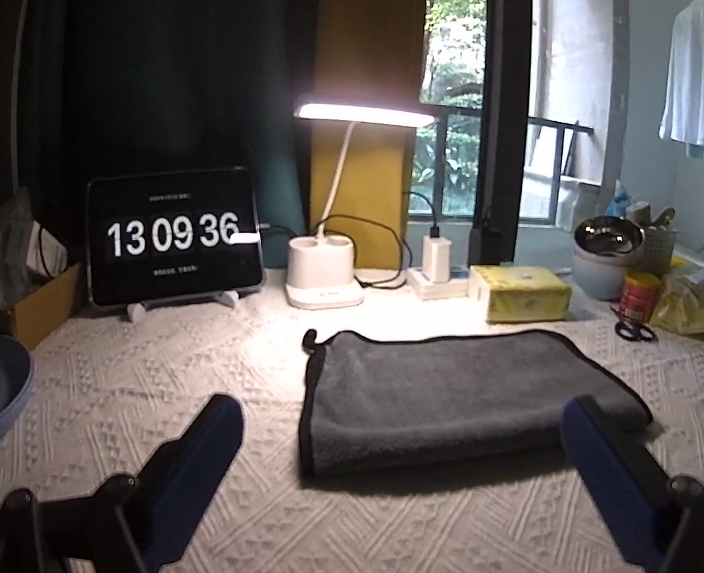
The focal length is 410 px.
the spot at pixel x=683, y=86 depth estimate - 131.0 centimetres
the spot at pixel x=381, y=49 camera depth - 47.8 centimetres
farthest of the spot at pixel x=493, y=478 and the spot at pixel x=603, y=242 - the spot at pixel x=603, y=242
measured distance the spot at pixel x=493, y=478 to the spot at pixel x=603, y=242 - 47.9 centimetres
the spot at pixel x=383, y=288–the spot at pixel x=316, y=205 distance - 15.8 centimetres
